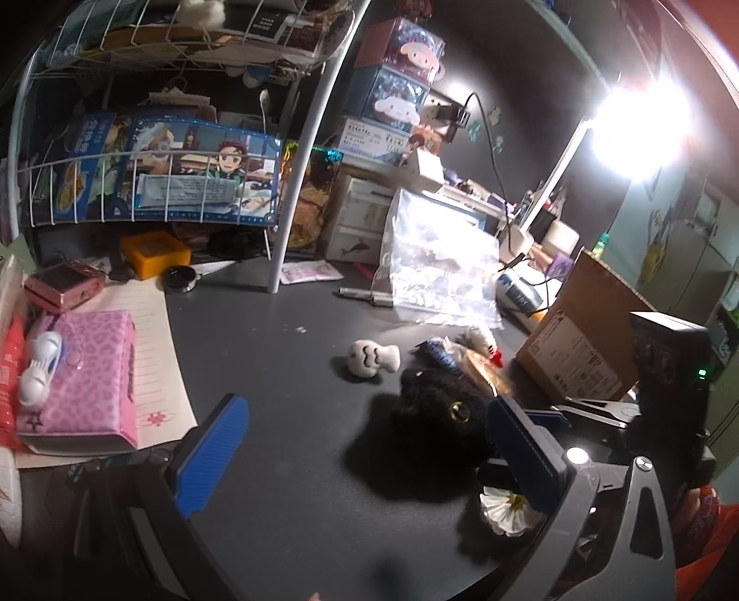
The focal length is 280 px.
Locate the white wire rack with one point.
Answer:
(153, 184)

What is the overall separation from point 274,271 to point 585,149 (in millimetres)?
893

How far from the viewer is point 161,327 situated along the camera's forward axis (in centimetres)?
20.4

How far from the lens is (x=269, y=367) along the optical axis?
222 mm

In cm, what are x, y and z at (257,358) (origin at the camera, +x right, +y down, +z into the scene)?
(-9.4, 3.9, 22.5)

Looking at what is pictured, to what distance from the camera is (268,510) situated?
0.132m

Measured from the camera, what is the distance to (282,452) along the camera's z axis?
0.167 meters

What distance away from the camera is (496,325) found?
16.66 inches

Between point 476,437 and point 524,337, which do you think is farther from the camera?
point 524,337

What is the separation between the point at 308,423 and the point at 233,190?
219 millimetres

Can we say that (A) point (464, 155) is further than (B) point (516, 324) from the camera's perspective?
Yes

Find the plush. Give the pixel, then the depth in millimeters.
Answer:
[439, 411], 186 millimeters

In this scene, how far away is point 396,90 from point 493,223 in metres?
0.295

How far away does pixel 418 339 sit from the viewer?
32.4cm

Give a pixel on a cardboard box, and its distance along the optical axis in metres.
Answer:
(582,351), 0.271 metres

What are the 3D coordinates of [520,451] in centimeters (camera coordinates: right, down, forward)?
(5.2, 4.8, 7.8)

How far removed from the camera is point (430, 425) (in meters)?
0.183

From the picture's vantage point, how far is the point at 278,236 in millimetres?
265

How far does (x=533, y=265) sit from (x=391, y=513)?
27.17 inches
